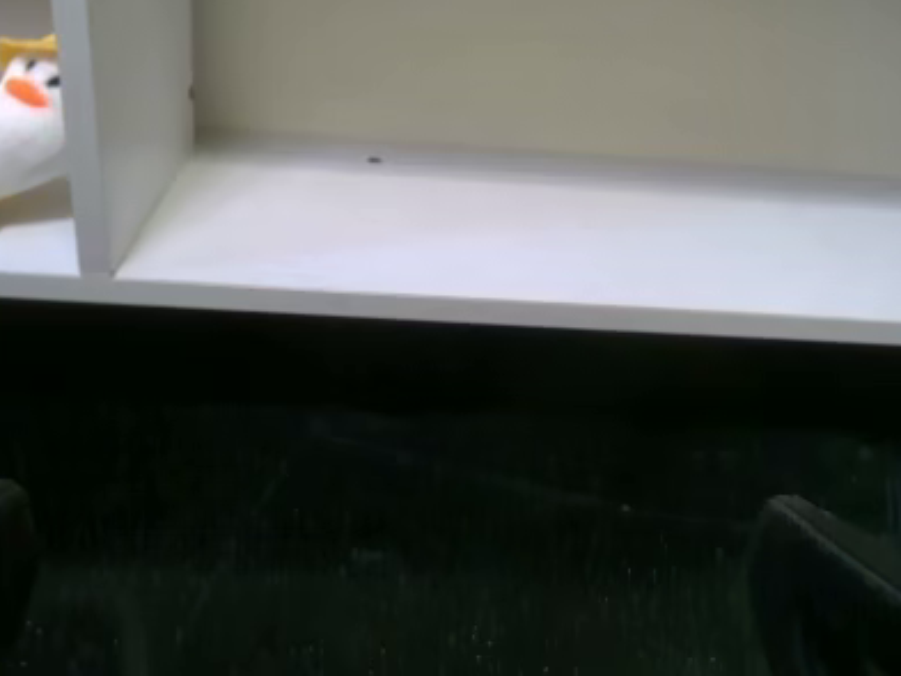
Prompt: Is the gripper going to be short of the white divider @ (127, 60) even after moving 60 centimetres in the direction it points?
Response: No

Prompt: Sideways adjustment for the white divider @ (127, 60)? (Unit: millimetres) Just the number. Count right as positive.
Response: -123

